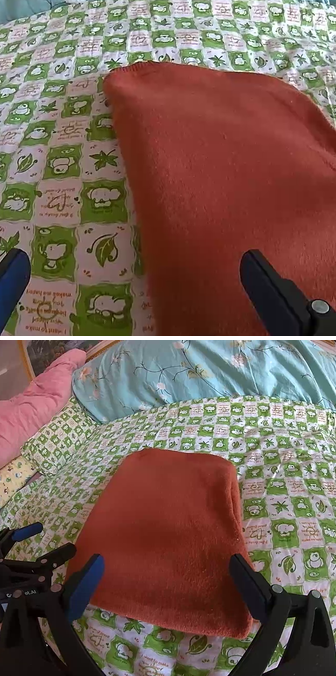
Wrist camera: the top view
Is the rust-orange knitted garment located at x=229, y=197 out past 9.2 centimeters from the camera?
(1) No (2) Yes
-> 2
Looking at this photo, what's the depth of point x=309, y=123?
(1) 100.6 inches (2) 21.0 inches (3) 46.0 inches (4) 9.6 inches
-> 4
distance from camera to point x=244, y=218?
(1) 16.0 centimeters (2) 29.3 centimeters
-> 1
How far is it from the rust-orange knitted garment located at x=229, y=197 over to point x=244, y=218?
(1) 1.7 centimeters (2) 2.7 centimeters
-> 1
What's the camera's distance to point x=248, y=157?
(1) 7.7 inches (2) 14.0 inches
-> 1
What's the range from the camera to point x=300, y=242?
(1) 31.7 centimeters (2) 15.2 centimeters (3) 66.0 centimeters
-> 2
